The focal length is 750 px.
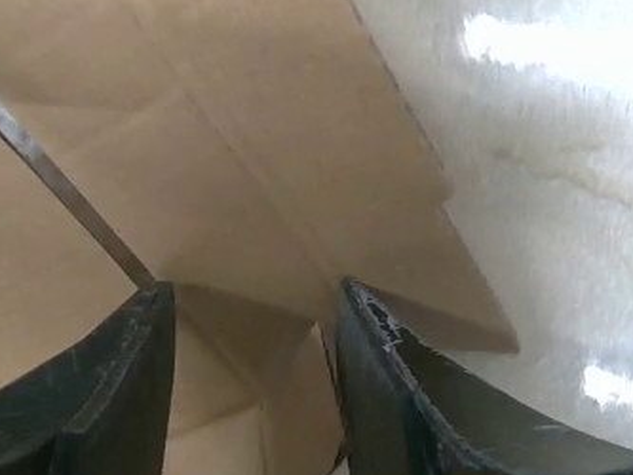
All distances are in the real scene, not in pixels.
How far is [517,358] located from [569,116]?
4.9cm

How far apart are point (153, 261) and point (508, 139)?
74 mm

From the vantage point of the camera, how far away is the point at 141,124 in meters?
0.126

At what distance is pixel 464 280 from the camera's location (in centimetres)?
15.0

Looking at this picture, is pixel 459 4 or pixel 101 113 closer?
pixel 101 113

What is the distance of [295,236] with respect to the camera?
5.45 inches

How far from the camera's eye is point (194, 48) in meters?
0.119

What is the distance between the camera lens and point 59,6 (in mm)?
114

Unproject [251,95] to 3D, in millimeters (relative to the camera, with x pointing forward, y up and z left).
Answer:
(124, 24, 11)

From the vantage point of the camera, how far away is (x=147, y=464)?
0.364 ft

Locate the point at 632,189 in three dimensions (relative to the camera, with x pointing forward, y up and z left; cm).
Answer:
(14.6, 0.9, -6.0)

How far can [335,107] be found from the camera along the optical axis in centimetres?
12.6

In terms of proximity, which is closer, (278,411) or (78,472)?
(78,472)

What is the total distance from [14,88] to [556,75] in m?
0.101

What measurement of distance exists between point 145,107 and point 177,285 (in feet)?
0.124

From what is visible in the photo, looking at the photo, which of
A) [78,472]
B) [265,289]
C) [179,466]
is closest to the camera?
[78,472]

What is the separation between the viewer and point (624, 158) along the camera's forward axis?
0.146 m

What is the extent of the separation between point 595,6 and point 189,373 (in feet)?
0.355

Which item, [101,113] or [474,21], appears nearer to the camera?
[101,113]

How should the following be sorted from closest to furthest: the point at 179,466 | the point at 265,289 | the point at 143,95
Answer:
the point at 143,95 < the point at 265,289 < the point at 179,466

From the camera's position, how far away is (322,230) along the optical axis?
13.8cm

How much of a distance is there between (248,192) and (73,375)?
5.1 cm

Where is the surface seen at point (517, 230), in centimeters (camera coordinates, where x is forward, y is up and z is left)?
(15.3, 0.1, -4.0)
